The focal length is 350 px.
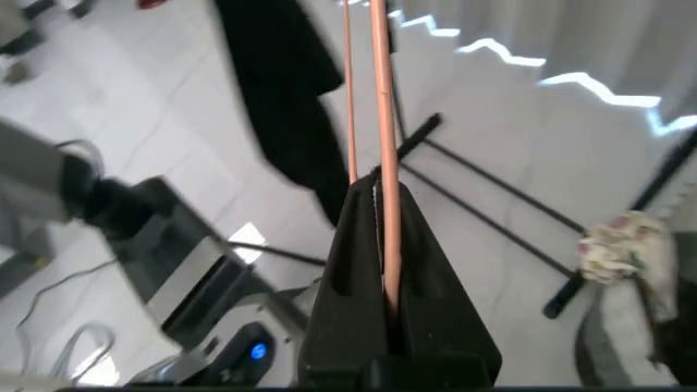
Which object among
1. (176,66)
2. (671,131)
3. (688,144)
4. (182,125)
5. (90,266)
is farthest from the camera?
(176,66)

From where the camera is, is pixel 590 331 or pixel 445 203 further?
pixel 445 203

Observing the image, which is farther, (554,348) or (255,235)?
(255,235)

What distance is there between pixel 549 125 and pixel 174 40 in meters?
2.278

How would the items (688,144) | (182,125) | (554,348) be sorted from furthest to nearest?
1. (182,125)
2. (554,348)
3. (688,144)

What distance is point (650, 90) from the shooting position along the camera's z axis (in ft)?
3.708

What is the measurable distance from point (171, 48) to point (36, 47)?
1848mm

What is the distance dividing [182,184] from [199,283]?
1.272m

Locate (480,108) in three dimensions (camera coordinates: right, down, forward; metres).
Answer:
(0.532, -0.342, 1.386)

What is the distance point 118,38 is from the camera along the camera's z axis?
8.597 ft

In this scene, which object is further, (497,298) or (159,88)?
(159,88)

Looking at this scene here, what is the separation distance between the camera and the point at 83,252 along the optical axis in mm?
1520

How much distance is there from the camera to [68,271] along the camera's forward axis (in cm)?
149.7

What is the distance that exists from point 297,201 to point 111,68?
78.89 inches

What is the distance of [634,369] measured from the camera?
0.562 metres

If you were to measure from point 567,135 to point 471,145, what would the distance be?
32.5cm

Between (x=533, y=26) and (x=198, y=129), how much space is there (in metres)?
1.550

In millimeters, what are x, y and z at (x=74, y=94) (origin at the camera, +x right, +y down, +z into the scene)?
(-1899, -705, 2434)

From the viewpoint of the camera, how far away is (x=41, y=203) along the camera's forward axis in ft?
1.509

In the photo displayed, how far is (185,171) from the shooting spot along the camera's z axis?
1666 millimetres

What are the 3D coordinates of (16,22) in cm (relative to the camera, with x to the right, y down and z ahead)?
(-284.6, -149.1, 301.3)

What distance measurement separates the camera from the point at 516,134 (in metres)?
1.284

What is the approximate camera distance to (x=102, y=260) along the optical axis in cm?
145.9
